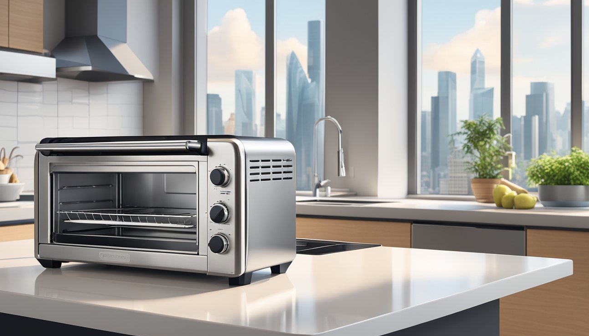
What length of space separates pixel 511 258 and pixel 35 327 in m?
1.09

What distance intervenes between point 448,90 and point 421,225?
1325mm

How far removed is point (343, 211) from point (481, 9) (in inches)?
64.5

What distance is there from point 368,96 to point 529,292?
1.72m

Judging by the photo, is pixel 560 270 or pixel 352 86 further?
pixel 352 86

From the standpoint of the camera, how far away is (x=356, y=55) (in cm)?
412

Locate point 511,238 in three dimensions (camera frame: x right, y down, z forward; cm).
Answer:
(96, 31, 286)

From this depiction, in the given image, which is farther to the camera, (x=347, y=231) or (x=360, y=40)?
(x=360, y=40)

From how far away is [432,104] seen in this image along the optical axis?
419 centimetres

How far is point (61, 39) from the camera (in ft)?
14.3

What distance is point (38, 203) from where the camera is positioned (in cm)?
143

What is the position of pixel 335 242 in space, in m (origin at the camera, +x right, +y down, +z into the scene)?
(0.12, 0.22, 1.94)

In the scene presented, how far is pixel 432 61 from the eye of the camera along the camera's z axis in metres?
4.20

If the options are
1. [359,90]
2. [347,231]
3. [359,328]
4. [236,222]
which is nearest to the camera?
[359,328]

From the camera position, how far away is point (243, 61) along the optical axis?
4.91 m

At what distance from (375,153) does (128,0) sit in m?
2.16

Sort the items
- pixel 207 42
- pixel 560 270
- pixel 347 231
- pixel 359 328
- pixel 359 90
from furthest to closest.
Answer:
1. pixel 207 42
2. pixel 359 90
3. pixel 347 231
4. pixel 560 270
5. pixel 359 328

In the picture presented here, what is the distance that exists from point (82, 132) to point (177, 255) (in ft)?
11.3

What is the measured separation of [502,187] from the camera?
3175 millimetres

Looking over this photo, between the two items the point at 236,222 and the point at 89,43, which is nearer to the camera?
the point at 236,222

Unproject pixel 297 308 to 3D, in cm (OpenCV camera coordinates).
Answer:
(0, 22, 101)

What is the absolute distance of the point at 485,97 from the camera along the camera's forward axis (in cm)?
396

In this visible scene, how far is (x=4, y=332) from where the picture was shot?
4.58 ft
